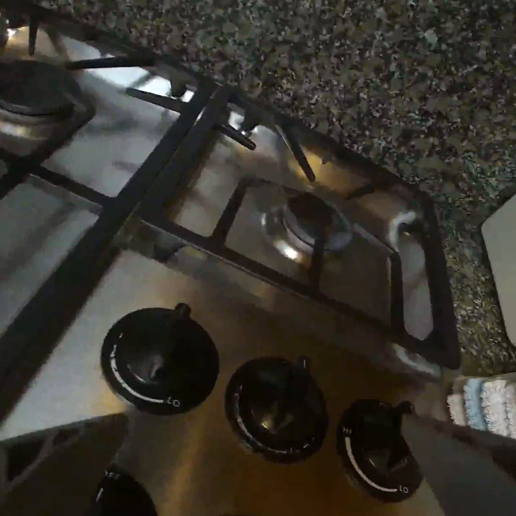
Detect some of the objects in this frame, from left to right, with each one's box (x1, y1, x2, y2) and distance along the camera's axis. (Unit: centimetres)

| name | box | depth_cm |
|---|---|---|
| folded cloth | [447, 394, 468, 426] | 29.8 |
| folded cloth | [463, 378, 487, 431] | 27.8 |
| folded cloth | [481, 379, 510, 436] | 26.3 |

